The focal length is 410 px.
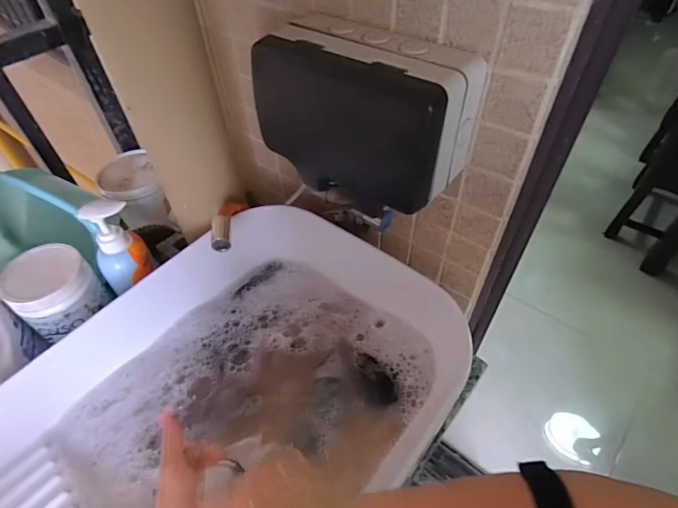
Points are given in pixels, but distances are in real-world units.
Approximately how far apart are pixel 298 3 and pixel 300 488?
0.467 metres

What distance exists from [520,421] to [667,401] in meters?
0.577

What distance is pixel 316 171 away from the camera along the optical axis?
0.438m

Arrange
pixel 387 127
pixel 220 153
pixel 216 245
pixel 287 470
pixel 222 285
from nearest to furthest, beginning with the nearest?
pixel 287 470 < pixel 387 127 < pixel 216 245 < pixel 220 153 < pixel 222 285

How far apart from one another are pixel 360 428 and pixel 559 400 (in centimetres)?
155.6

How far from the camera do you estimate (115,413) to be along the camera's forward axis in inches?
19.25

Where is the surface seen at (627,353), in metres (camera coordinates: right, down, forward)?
(1.261, 0.437, 1.805)

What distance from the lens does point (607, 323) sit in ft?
6.294

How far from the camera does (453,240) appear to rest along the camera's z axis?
0.507 meters

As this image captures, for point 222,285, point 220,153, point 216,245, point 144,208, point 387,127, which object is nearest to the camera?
point 387,127

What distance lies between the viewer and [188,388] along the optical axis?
1.685 ft

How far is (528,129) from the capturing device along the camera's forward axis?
1.200ft

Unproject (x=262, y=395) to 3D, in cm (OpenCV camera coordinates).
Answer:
(-9.6, 17.7, 51.1)

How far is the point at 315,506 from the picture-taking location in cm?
31.0

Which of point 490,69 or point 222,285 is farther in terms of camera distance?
point 222,285

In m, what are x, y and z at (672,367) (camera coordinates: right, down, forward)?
(1.332, 0.454, 1.654)

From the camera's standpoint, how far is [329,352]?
0.543 meters

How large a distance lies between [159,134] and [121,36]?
12.0cm

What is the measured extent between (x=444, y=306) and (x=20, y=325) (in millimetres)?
548

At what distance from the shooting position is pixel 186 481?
0.338 meters

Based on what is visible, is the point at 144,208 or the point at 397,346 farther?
the point at 144,208

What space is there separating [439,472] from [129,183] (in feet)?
3.985

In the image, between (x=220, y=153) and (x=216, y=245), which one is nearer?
(x=216, y=245)
